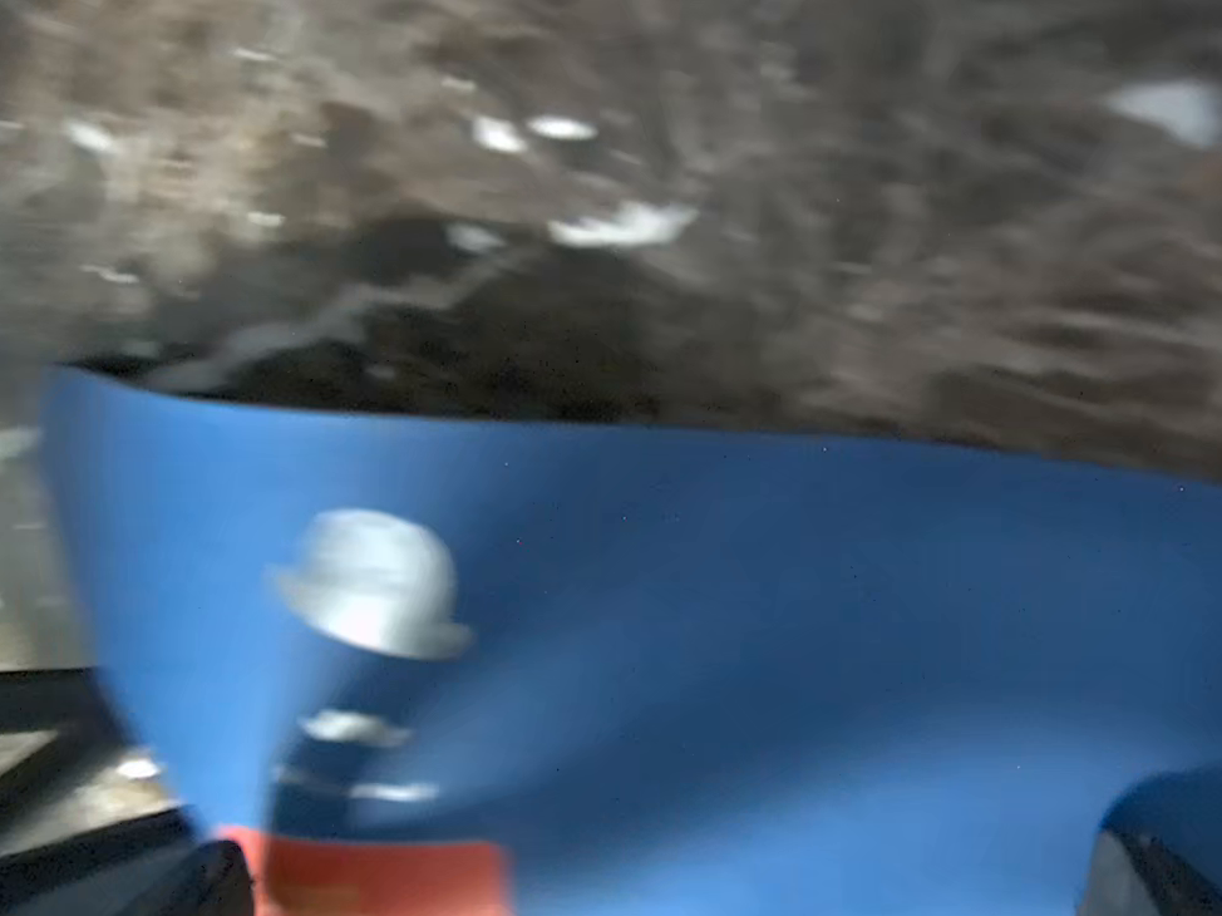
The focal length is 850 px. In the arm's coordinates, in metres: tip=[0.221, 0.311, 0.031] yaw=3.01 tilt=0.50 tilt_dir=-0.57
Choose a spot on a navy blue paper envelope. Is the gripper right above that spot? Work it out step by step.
Navy blue paper envelope: at (784, 688)
Going straight down, the gripper lands at: (724, 789)
Gap right in the picture ≈ 0.006 m
Gap up in the picture ≈ 0.014 m
Picture right, in the arm's axes = (cos(yaw), sin(yaw)) = (cos(3.01), sin(3.01)) = (-0.991, 0.131)
Picture up, in the arm's axes = (-sin(yaw), cos(yaw)) = (-0.131, -0.991)
Move = gap right × picture right + gap up × picture up = 0.006 × (-0.991, 0.131) + 0.014 × (-0.131, -0.991) = (-0.008, -0.013) m
New position = tip + move = (0.221, 0.311) + (-0.008, -0.013) = (0.213, 0.298) m
Length of the move = √((-0.008)² + (-0.013)²) = 0.015 m
Lined up (within 0.02 m)? 0.015 < 0.02, so yes
